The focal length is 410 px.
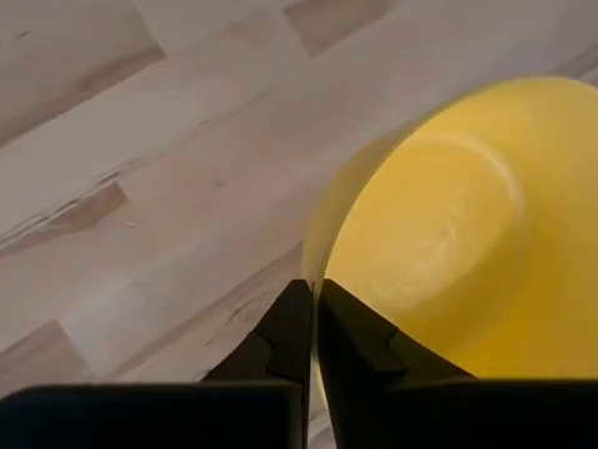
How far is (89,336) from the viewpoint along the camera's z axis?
0.20 m

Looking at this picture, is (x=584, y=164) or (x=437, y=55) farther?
(x=437, y=55)

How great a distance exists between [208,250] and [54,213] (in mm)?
81

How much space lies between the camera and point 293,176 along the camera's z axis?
228 mm

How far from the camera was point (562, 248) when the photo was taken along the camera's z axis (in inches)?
6.08

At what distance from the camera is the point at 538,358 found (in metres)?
0.15

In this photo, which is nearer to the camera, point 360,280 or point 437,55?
point 360,280

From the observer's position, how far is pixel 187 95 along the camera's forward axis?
0.22 meters

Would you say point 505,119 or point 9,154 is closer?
point 505,119

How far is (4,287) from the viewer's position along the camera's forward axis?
19.5 centimetres

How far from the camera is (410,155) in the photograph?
0.471ft

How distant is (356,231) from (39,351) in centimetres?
17.4

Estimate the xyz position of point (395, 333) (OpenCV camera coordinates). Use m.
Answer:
(0.017, 0.020, 0.073)

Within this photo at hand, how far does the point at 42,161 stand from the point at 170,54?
87 mm

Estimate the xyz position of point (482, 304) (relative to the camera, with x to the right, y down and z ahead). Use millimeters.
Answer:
(71, 31, 161)

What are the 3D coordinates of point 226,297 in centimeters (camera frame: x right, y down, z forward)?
(-4.0, 4.0, 21.8)

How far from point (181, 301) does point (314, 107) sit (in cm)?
13.0

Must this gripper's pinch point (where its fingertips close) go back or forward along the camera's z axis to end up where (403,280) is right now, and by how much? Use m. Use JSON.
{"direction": "forward", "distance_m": 0.042}

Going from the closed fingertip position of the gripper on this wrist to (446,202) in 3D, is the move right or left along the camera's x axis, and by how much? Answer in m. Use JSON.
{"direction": "right", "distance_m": 0.050}

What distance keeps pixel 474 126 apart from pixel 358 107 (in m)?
0.10

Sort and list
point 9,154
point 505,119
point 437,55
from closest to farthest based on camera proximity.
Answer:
point 505,119
point 9,154
point 437,55

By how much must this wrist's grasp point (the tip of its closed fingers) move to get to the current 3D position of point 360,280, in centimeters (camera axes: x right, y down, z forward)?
(1.8, 0.1, 3.6)

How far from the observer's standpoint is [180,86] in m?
0.22

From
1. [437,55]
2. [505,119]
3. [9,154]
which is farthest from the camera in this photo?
[437,55]

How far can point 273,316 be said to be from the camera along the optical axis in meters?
0.08

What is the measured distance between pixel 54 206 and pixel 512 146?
0.21 m

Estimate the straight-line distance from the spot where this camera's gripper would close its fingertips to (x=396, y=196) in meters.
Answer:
0.06
